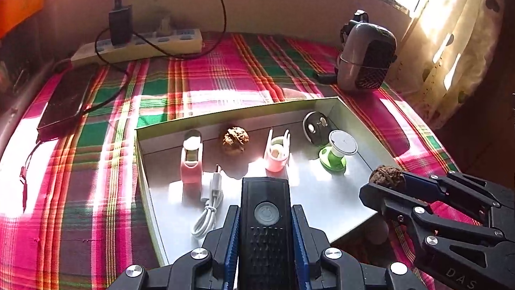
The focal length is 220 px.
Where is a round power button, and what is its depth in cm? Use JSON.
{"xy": [267, 213], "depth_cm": 11.0}
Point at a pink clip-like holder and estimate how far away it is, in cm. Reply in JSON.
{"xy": [192, 164], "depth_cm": 17.7}
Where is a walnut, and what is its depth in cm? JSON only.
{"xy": [235, 140], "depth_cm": 19.9}
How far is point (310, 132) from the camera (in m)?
0.24
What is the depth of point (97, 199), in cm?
15.2
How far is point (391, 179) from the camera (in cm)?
13.9
